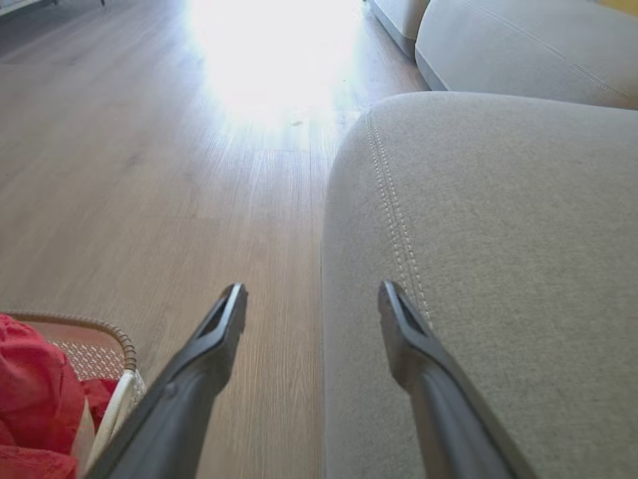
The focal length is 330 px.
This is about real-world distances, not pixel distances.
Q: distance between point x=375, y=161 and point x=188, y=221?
about 49.3 centimeters

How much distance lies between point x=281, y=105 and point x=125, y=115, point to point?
about 48.4 centimeters

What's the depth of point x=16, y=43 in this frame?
about 135.3 centimeters

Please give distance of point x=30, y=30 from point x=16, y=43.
about 19.0 centimeters

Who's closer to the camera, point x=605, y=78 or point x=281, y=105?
point x=605, y=78

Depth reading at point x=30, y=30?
about 147.4 centimeters

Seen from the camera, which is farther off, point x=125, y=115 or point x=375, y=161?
point x=125, y=115

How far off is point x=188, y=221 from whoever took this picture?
about 68.1 centimeters

